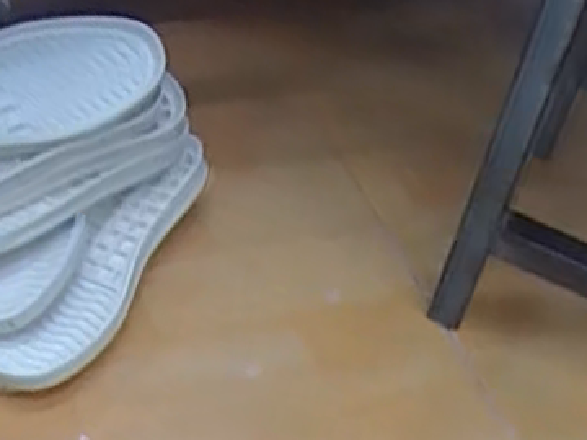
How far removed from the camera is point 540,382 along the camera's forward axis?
3.019ft

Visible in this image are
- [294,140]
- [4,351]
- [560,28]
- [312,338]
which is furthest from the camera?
[294,140]

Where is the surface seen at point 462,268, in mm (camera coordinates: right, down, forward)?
(137, 39, 896)

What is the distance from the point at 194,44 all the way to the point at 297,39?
112 millimetres

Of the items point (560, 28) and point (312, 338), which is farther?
point (312, 338)

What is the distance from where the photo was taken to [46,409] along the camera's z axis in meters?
0.813

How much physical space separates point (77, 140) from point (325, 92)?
382mm

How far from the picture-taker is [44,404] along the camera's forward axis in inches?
32.09

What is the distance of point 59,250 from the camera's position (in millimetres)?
868

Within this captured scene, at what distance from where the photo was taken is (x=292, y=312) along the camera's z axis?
3.014ft

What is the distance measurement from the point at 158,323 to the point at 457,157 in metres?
0.421

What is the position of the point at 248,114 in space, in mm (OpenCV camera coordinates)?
(-45, -104, 1089)

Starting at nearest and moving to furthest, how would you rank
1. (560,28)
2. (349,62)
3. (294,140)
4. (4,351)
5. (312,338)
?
1. (560,28)
2. (4,351)
3. (312,338)
4. (294,140)
5. (349,62)

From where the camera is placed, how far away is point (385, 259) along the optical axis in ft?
3.227

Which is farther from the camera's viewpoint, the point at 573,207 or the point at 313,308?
the point at 573,207

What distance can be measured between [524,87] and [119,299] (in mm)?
346

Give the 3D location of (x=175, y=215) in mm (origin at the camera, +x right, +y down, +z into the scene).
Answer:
(-103, -4, 942)

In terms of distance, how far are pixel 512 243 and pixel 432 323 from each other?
0.393ft

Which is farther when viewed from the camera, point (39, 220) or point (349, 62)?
point (349, 62)

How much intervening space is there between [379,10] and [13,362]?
550 mm

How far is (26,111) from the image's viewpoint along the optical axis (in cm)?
85.4

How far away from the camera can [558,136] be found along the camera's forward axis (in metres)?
1.098

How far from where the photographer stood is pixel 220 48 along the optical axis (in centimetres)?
116.7
